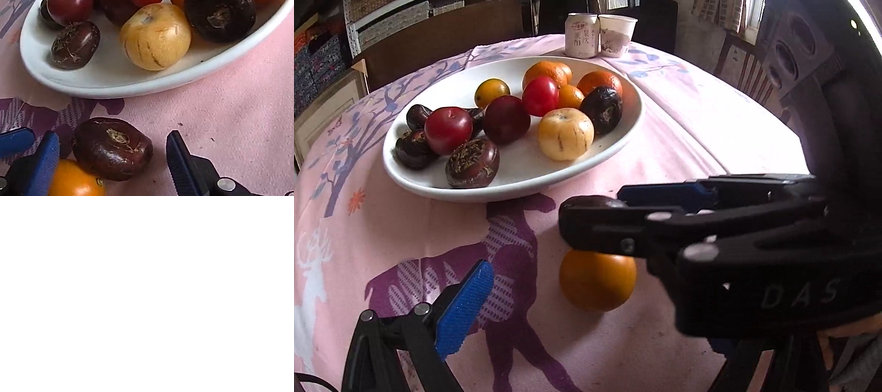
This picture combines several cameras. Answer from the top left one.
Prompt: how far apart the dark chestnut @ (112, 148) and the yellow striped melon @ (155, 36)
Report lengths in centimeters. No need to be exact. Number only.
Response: 6

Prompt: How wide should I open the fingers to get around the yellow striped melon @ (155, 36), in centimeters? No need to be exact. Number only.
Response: 4

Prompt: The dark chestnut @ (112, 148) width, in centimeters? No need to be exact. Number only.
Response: 4

